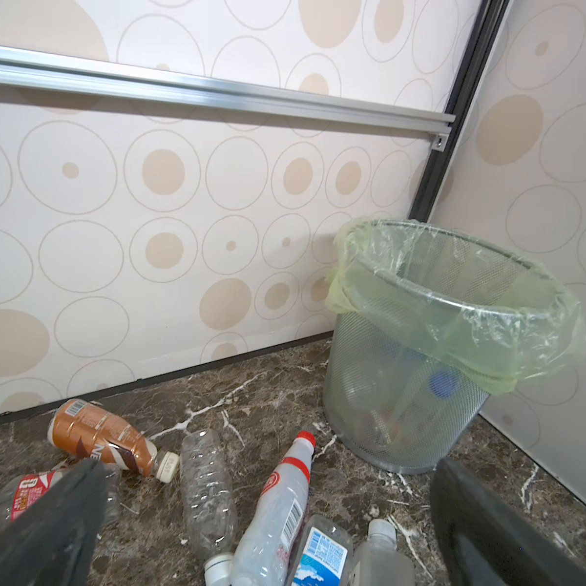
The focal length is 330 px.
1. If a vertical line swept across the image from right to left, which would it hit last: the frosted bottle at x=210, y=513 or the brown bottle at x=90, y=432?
the brown bottle
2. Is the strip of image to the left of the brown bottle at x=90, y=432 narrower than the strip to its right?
yes
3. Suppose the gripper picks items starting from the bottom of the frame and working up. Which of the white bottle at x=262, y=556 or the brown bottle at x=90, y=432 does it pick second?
the brown bottle
